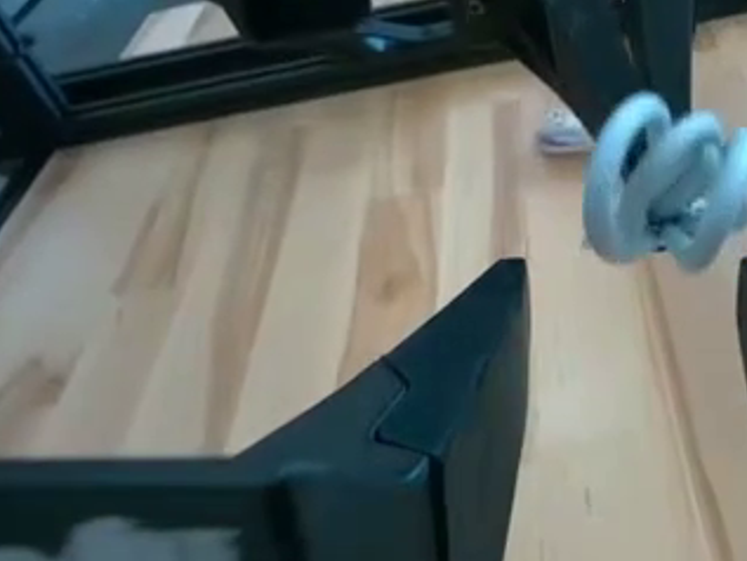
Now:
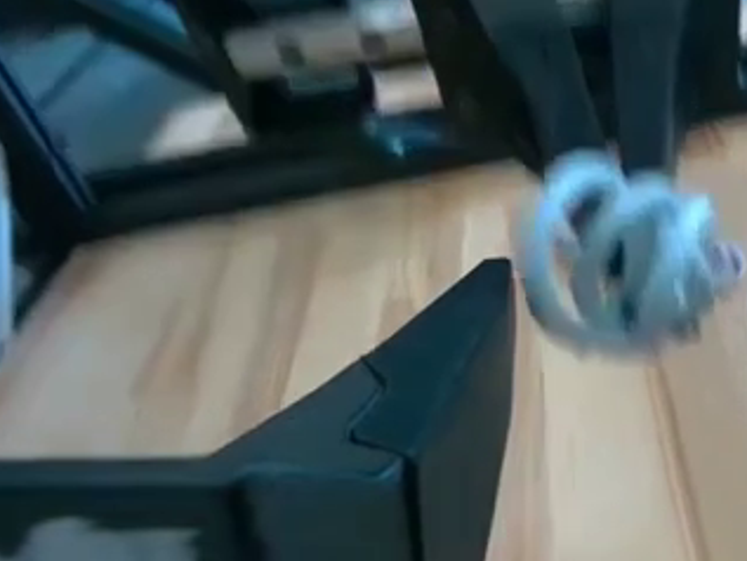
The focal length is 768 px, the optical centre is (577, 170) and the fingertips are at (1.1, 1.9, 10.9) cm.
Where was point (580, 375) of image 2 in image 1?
[573, 268]
